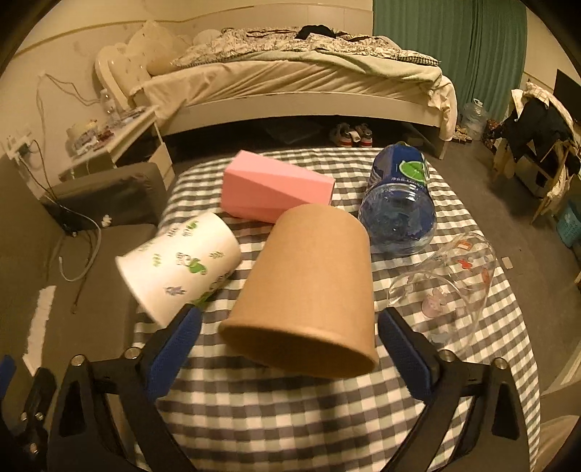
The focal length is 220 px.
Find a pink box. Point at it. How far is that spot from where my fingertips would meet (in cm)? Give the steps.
Where the fingertips would meet: pixel (292, 305), depth ≈ 12.9 cm
Pink box: pixel (276, 190), depth ≈ 18.0 cm
Ahead = object depth − fingertip depth = 18.0 − 12.9 = 5.1 cm
Right of the fingertips ≈ -1.3 cm
Down from the fingertips ≈ -8.0 cm
Distance = √(ahead² + right² + down²) = √(5.1² + (-1.3)² + (-8.0)²) = 9.6 cm
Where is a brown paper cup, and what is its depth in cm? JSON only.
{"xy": [309, 290], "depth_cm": 9.2}
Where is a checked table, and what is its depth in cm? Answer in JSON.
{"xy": [290, 418], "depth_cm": 11.8}
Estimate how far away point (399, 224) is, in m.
0.170
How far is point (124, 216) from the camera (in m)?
0.522
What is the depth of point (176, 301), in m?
0.124
